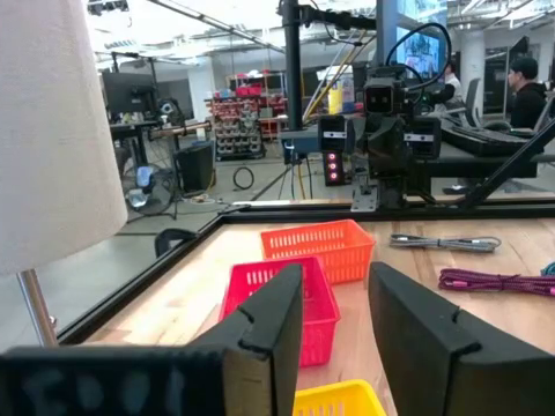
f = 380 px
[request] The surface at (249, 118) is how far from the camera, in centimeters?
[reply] 393.6 centimeters
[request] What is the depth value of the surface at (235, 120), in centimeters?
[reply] 394.9 centimeters
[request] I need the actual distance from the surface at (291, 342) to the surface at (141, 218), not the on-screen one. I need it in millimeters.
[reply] 3084 millimeters
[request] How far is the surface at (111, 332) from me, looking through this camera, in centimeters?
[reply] 39.8 centimeters
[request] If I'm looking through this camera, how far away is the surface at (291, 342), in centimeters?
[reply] 7.8 centimeters
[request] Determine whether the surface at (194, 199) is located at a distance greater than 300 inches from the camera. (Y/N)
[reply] N
